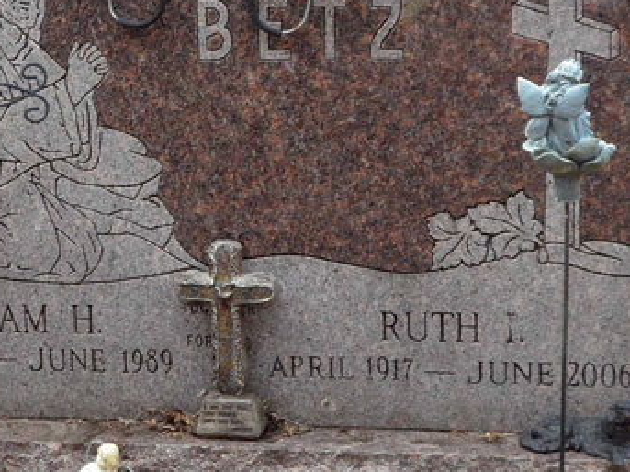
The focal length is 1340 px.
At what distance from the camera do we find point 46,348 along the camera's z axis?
4357 millimetres

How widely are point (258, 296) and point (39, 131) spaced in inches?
34.7

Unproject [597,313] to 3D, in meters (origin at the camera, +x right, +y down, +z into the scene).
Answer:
(0.86, 0.23, 4.14)

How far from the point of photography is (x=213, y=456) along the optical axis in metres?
4.13

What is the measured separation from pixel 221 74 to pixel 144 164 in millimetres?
381

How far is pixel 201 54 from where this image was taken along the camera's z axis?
164 inches

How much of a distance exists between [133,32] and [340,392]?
1313 millimetres

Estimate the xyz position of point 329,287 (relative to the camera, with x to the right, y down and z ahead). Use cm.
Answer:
(5, 16, 424)

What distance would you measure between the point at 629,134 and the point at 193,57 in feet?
4.41

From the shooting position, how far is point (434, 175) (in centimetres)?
415

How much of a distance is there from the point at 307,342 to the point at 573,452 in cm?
88

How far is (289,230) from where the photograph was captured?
4229 mm

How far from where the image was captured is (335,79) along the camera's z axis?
13.6 feet

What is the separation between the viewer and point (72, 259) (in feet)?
14.1

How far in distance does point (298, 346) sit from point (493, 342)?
61 centimetres

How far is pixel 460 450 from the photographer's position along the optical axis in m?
4.09

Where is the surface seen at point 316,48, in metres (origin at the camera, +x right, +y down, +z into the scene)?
(0.01, -0.58, 4.14)

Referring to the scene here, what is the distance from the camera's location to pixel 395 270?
421cm
